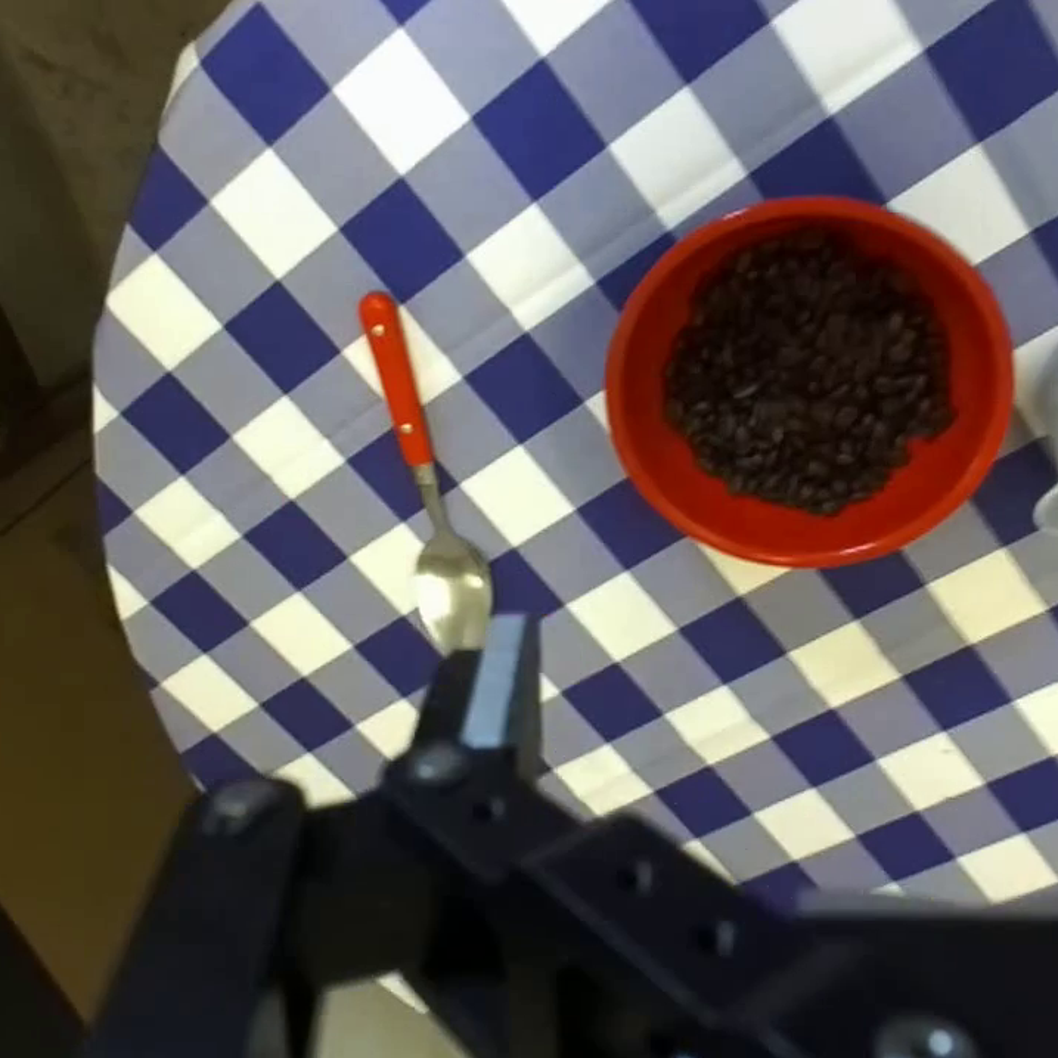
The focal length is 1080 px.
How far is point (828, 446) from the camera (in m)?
0.48
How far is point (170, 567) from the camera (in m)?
0.59
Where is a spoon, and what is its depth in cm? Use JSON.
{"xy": [453, 565], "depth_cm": 55.9}
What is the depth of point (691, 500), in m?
0.48
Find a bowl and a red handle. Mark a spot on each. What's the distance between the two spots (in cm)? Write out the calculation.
Bowl: at (754, 529), depth ≈ 47.8 cm
Red handle: at (381, 322), depth ≈ 49.2 cm
Difference across the image ≈ 19.2 cm
Depth difference = 49.2 - 47.8 = 1.4 cm
Straight-line distance = √(difference across the image² + depth difference²) = √(19.2² + 1.4²) = 19.3 cm
